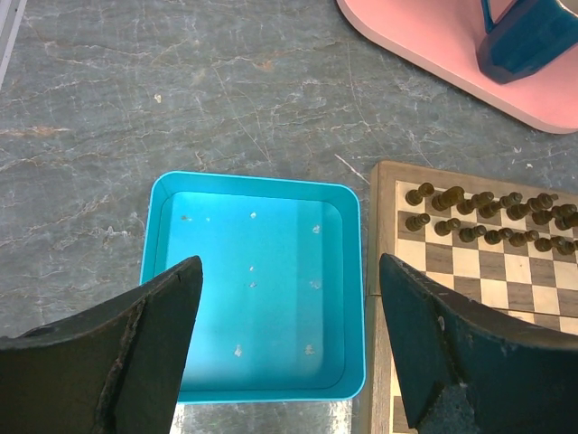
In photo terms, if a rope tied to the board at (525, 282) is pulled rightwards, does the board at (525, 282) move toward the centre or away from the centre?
Away from the centre.
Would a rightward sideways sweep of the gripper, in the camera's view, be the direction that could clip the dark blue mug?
Yes.
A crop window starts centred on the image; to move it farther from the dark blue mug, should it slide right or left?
Left.
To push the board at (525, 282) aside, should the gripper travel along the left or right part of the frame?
Right.
